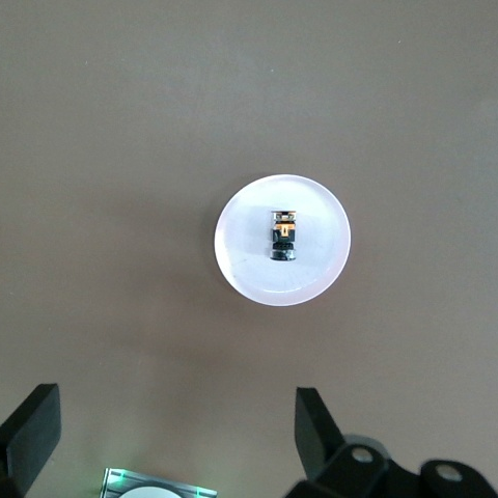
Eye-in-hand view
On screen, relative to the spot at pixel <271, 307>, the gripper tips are lower.
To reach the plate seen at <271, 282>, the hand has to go right.
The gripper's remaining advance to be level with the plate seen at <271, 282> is 0.41 m.
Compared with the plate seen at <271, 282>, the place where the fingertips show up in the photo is lower.
